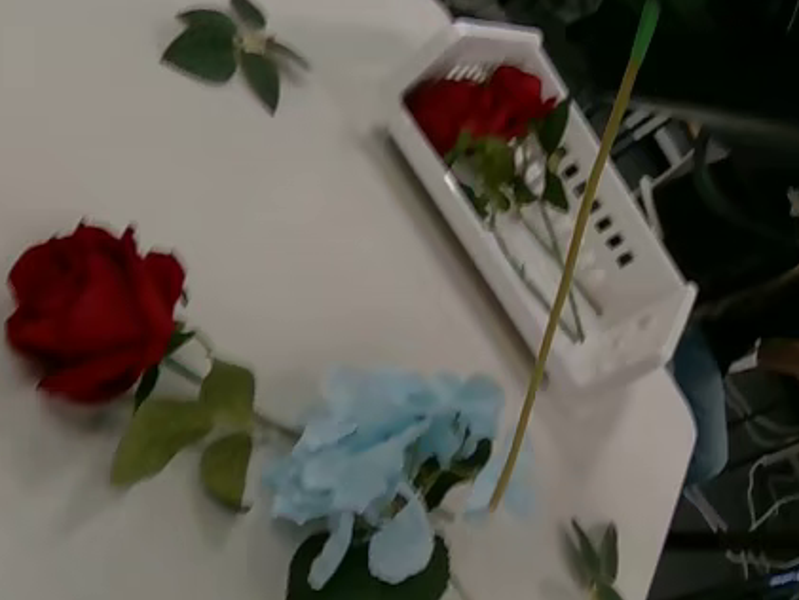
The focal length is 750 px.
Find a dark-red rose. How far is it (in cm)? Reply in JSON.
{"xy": [88, 312], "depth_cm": 31.9}
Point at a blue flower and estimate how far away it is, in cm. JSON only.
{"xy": [367, 449], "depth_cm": 40.7}
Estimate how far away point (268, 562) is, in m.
0.402
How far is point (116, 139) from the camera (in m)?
0.454
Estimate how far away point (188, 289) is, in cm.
44.6
